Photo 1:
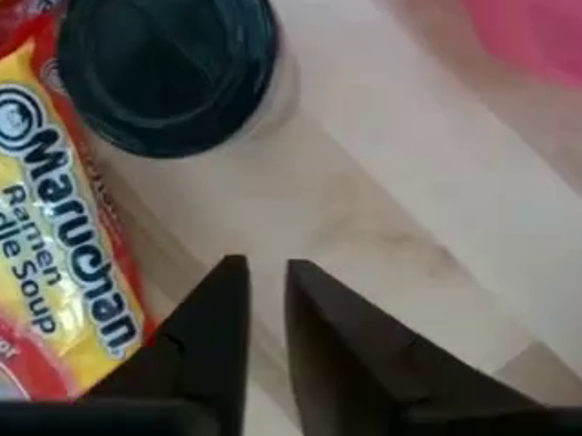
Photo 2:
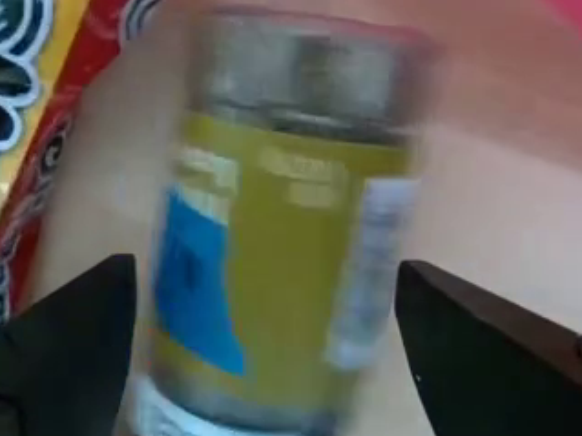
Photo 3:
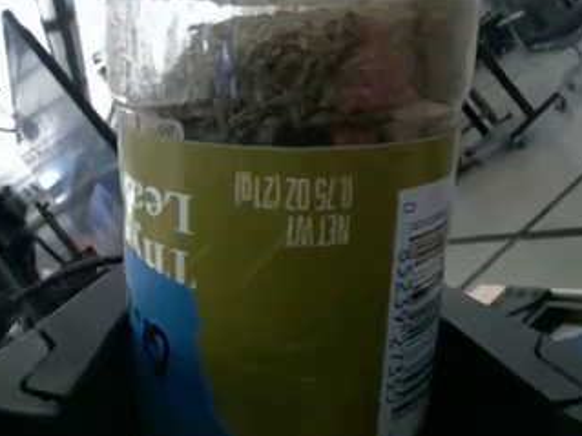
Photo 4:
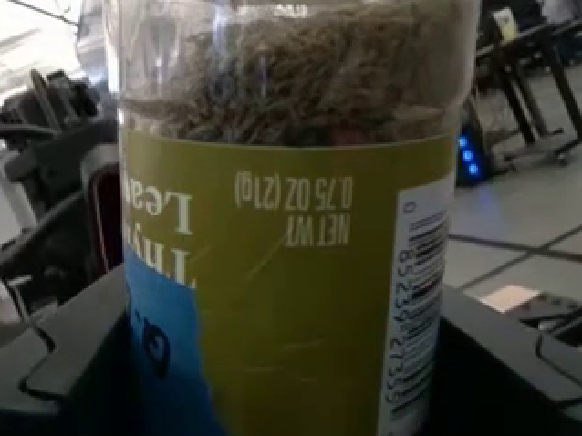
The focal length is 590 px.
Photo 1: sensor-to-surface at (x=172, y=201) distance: 22.2 cm.
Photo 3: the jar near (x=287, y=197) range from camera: 6.2 cm.
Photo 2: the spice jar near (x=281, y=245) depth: 9.8 cm.
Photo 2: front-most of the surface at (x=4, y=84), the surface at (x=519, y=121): The surface at (x=4, y=84).
